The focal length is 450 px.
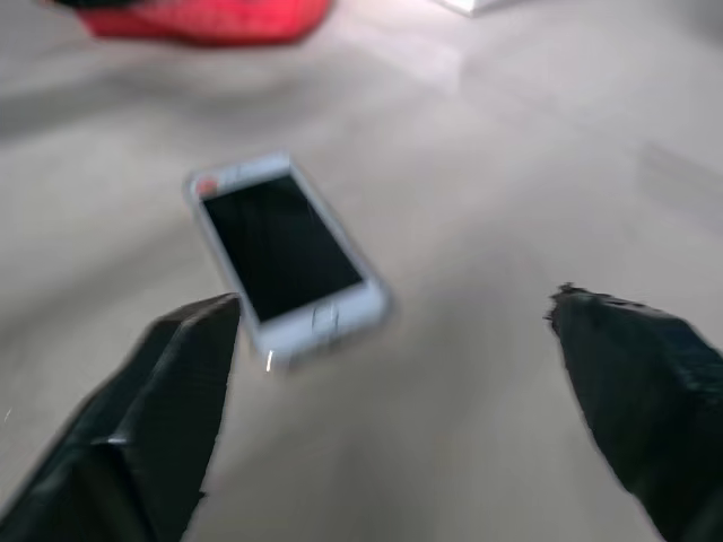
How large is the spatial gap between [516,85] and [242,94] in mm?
189

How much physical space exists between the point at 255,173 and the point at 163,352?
0.614 feet

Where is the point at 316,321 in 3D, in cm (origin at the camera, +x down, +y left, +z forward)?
(2.1, 1.6, 18.5)

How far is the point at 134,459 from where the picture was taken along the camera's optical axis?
0.190 ft

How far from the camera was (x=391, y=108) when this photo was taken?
11.47 inches

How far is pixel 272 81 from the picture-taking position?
308mm

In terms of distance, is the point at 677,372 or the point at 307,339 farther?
the point at 307,339

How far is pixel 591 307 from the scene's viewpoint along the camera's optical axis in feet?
0.282

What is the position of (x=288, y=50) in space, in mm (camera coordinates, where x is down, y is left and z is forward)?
(-167, 50, 335)

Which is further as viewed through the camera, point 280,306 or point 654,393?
point 280,306

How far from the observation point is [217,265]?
20.6 cm

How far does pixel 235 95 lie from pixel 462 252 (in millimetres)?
189

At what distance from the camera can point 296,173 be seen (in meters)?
0.242

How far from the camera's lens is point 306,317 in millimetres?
185

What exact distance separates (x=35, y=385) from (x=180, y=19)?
27.3cm

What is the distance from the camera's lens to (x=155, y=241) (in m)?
0.213

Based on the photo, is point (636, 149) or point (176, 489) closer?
point (176, 489)

